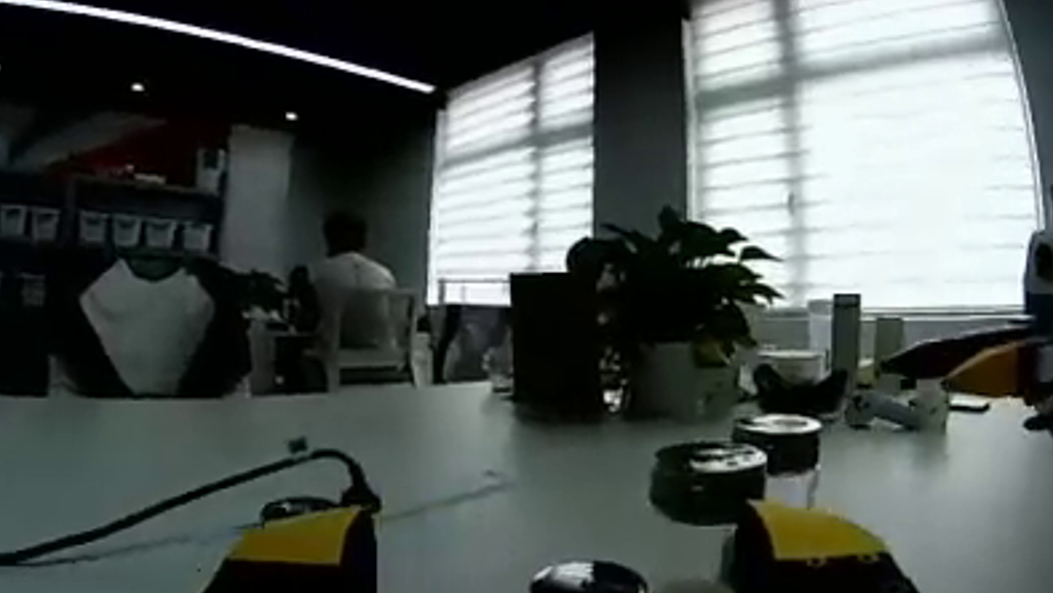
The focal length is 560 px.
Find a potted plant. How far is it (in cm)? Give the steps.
Location: (682, 284)
Opposite edges: (658, 229), (722, 385)
Span in pixels = sqrt((722 - 658)^2 + (385 - 229)^2) = 169 px
Actual span: about 30.6 cm
Distance from the camera = focal length * actual span / span in pixels = 560 * 30.6 / 169 = 101.4 cm
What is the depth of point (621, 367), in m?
1.01
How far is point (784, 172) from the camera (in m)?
2.51
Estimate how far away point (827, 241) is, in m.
2.35
